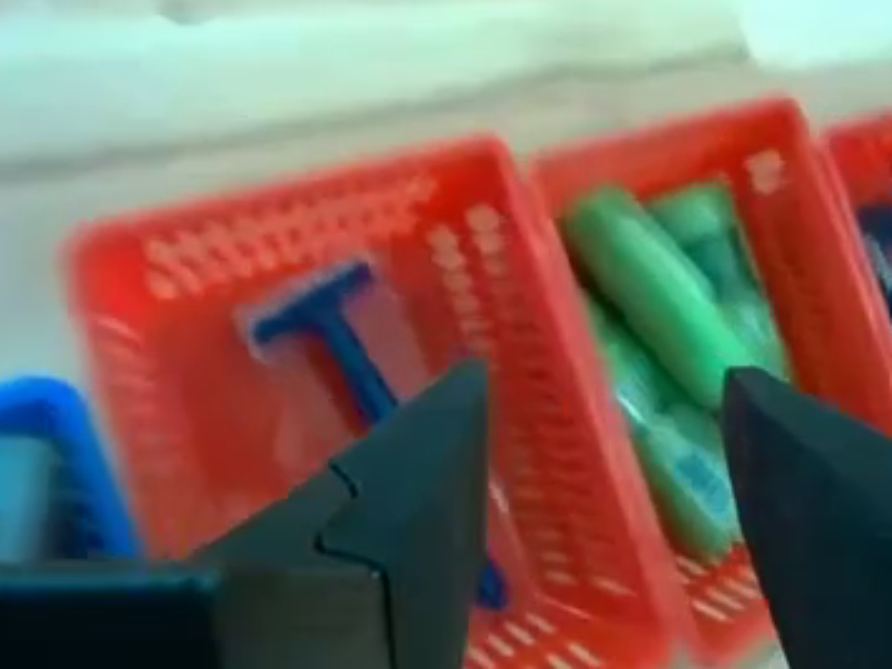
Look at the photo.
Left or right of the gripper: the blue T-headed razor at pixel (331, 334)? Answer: left
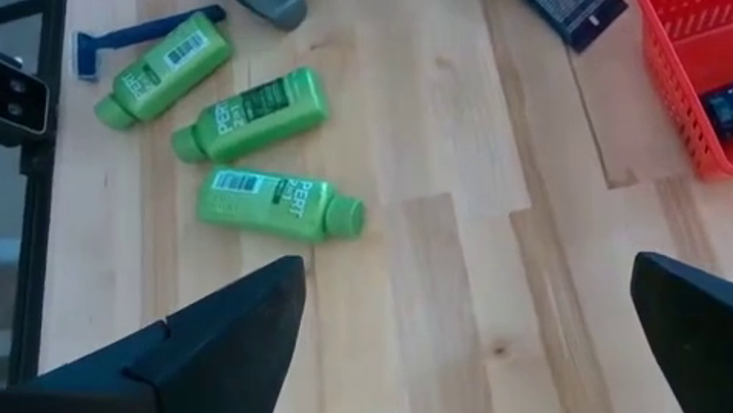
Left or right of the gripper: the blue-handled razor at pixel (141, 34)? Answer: left
